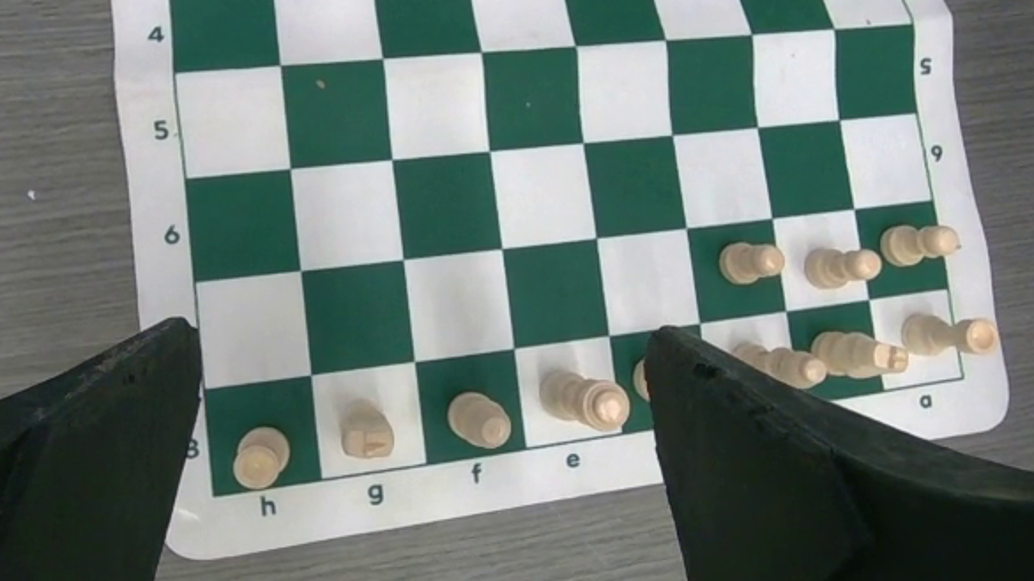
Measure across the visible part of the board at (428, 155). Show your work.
Physical span ≈ 33.2 cm
Opposite edges: (131, 193), (952, 90)
Span in the image = √((952 - 131)² + (193 - 90)²) = 827 px
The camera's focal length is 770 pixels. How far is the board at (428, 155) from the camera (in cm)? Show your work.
Distance = focal length · physical span / span in the image = 770 · 33.2 / 827 = 30.9 cm
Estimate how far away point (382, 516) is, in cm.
26.8
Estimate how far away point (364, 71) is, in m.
0.28
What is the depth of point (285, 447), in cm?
25.9
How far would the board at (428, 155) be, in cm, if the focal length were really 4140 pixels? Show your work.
Distance = focal length · physical span / span in the image = 4140 · 33.2 / 827 = 166.2 cm
